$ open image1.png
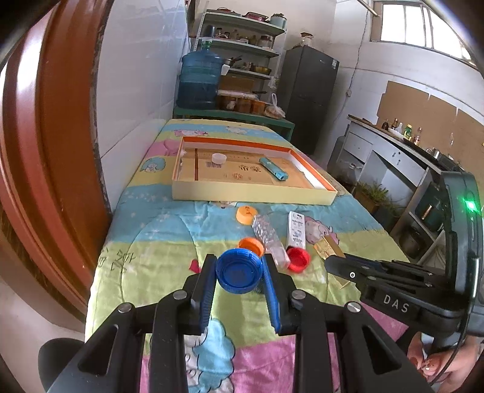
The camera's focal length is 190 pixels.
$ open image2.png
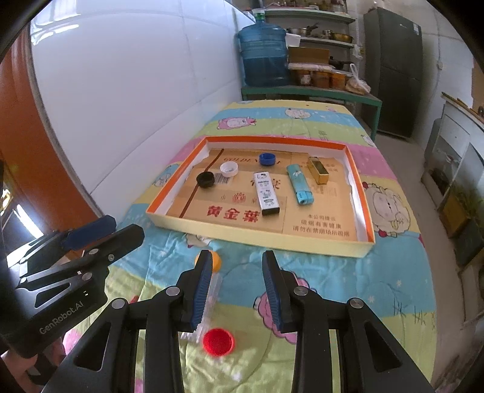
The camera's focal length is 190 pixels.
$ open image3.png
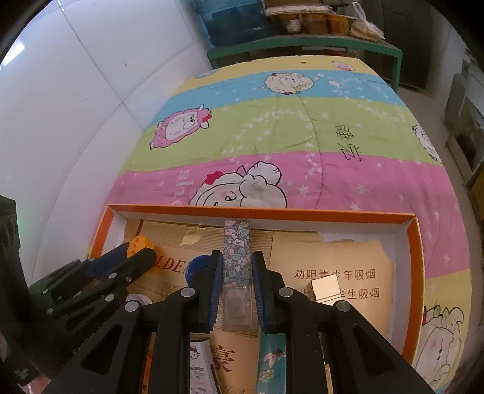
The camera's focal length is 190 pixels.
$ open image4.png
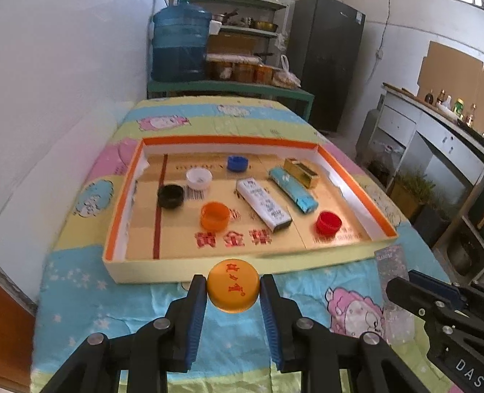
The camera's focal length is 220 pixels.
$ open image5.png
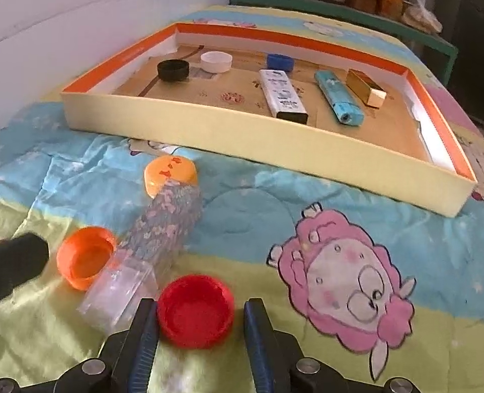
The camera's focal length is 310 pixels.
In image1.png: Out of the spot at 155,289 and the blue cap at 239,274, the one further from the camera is the spot at 155,289.
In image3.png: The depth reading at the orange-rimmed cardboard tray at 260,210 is 0.128 metres.
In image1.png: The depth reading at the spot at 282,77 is 1.862 metres.
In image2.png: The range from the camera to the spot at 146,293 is 0.191 metres.
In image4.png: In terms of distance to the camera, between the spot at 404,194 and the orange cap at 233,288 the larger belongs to the spot at 404,194.
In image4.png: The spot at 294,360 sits 0.059 metres from the camera.
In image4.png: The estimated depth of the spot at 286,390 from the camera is 0.110 metres.
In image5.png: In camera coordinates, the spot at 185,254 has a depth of 0.142 metres.
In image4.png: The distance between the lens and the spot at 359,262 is 0.213 metres.
